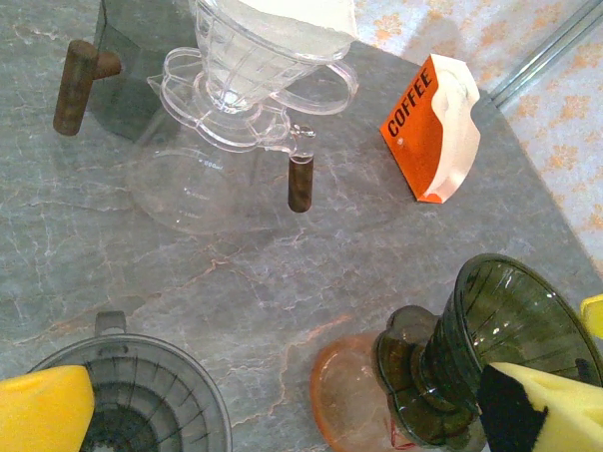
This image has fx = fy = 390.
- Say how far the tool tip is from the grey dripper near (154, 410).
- roughly 0.154 m
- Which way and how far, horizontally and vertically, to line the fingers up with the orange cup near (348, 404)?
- right: 0.054 m, then down: 0.189 m
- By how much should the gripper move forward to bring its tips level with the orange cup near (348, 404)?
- roughly 0.162 m
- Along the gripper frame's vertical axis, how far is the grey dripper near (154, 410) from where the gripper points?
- down: 0.107 m
